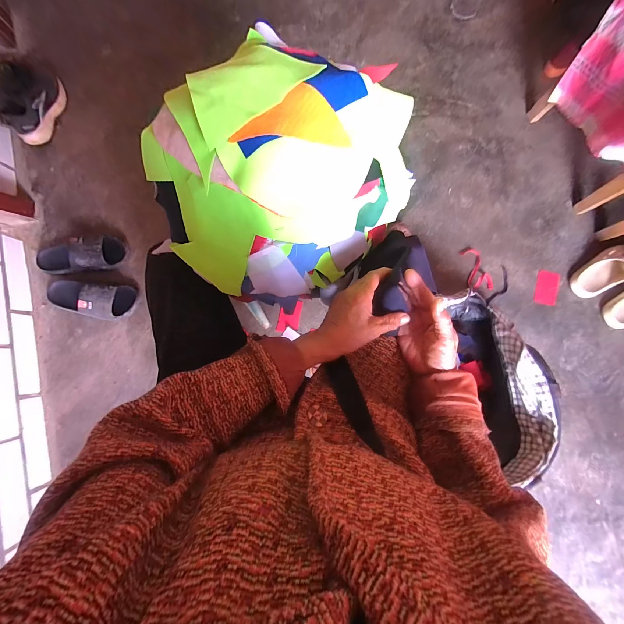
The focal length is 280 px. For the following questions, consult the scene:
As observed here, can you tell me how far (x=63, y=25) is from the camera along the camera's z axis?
0.945m

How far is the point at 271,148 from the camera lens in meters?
0.278

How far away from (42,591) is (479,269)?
998 millimetres

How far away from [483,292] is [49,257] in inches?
51.15

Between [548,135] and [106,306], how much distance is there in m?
1.462

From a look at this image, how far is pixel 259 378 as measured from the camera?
0.316 meters

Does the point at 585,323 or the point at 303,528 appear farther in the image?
the point at 585,323

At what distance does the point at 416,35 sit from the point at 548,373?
117.8cm

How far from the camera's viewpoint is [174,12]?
0.932 meters

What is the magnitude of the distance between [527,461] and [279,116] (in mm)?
788

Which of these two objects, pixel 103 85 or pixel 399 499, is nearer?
pixel 399 499

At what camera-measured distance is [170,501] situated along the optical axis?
199 mm

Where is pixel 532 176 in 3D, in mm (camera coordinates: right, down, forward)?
(702, -431, 881)

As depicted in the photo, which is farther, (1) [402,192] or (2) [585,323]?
(2) [585,323]

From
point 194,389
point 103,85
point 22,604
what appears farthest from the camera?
point 103,85

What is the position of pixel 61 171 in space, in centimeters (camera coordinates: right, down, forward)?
(-84.5, -47.4, 93.7)

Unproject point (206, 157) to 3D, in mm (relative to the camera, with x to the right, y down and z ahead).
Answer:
(-110, -161, 289)

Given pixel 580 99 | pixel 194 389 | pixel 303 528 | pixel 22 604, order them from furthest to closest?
pixel 580 99, pixel 194 389, pixel 303 528, pixel 22 604

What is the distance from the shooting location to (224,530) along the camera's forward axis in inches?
6.45

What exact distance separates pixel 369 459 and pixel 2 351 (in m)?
1.011

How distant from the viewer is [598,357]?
0.805 meters

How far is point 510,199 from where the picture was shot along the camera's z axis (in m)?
0.877

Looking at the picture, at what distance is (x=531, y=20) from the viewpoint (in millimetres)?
972
